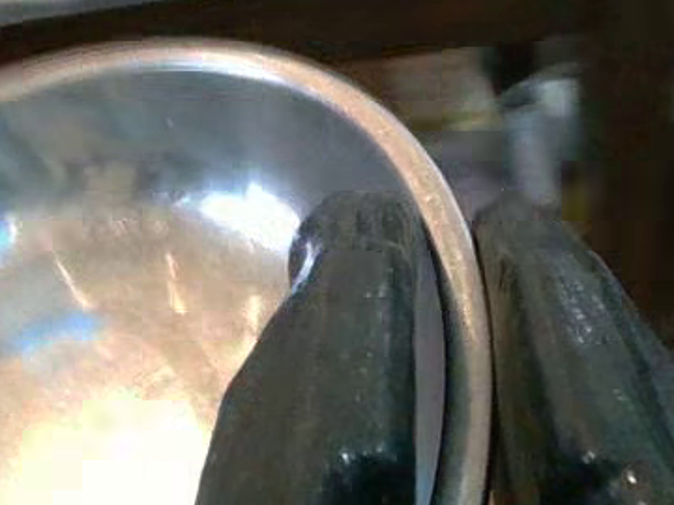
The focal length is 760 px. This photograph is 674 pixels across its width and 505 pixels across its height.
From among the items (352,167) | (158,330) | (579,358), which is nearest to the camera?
(579,358)

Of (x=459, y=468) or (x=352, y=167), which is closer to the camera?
(x=459, y=468)

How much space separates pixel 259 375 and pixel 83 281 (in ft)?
0.38

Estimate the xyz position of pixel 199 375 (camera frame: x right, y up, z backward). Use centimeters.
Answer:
(-2.6, -2.3, -15.0)

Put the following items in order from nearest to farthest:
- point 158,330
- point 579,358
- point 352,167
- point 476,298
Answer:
point 579,358 < point 476,298 < point 352,167 < point 158,330

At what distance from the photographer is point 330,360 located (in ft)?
0.22

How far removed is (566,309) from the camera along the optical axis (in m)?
0.07

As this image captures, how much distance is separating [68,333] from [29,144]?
4.3 cm

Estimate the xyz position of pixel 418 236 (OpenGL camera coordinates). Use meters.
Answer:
(0.011, 0.002, -0.096)

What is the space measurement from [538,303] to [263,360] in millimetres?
26

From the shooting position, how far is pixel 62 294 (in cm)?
17.4

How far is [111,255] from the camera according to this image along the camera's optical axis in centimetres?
17.3

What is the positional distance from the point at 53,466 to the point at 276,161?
7.1 cm

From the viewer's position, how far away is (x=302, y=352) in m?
0.07

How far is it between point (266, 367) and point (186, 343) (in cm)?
9.2

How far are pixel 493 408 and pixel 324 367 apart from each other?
0.02m

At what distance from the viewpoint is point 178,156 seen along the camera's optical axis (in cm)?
16.8

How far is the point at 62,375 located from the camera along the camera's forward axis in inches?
6.45

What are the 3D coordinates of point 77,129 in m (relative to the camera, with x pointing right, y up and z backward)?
(-0.057, 0.027, -0.170)

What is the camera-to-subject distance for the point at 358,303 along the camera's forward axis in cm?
7.2

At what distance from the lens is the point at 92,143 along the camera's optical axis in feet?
0.56

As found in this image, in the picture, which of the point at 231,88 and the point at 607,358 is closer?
the point at 607,358
